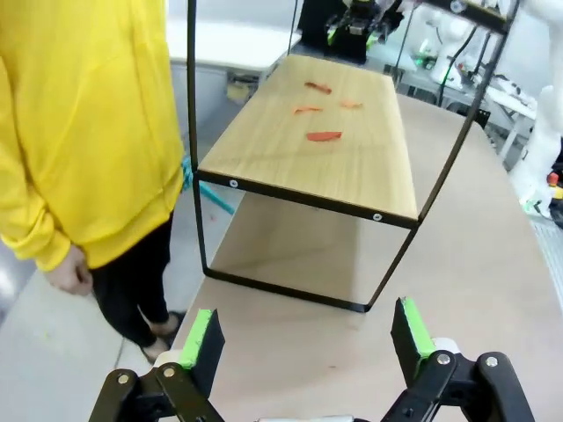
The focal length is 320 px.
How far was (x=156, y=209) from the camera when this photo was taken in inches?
21.33

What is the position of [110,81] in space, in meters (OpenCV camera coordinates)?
(-0.240, -0.198, 0.351)

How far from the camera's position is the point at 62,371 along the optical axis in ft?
3.077

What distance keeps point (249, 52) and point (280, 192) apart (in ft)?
3.184

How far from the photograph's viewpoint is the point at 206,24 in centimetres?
130.4

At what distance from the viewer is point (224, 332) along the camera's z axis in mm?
333

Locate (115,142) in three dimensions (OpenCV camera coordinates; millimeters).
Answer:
(-252, -124, 406)

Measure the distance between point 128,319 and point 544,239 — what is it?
1.191 metres

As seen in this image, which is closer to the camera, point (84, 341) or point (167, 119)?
point (167, 119)

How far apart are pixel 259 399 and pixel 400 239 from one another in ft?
1.023

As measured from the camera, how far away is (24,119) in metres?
0.264

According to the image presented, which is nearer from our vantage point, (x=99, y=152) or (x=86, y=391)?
(x=99, y=152)

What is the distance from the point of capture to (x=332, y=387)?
30.2cm

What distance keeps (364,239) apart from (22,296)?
60.86 inches

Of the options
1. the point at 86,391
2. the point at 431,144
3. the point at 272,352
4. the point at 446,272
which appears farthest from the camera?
the point at 86,391

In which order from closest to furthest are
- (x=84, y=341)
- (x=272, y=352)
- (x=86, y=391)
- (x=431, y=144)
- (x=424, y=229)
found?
1. (x=272, y=352)
2. (x=424, y=229)
3. (x=431, y=144)
4. (x=86, y=391)
5. (x=84, y=341)

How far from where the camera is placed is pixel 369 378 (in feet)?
1.023

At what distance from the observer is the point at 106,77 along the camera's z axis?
0.343m

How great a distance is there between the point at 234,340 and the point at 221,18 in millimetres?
2511

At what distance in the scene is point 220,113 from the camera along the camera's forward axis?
2008 millimetres

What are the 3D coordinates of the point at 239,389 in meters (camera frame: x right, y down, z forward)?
(-0.049, 0.164, 0.290)

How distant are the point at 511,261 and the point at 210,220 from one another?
135.2cm

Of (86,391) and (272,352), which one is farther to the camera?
(86,391)
